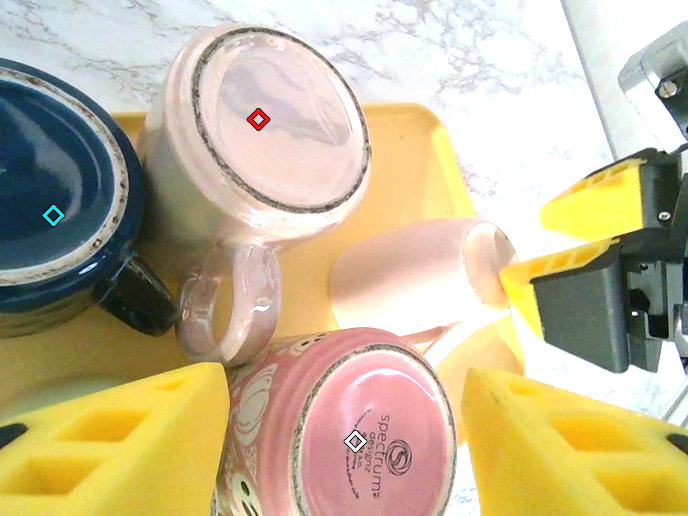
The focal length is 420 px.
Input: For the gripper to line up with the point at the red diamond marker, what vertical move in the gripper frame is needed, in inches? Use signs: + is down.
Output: -1.7
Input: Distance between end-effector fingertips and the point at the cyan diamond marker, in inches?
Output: 4.3
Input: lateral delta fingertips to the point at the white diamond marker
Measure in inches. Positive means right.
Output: +0.1
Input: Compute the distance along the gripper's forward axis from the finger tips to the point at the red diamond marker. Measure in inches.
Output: 3.3
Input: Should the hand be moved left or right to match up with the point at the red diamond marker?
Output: left
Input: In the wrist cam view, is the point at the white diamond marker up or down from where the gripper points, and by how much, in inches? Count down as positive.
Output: +2.1
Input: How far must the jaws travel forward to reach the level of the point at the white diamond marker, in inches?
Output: 1.0
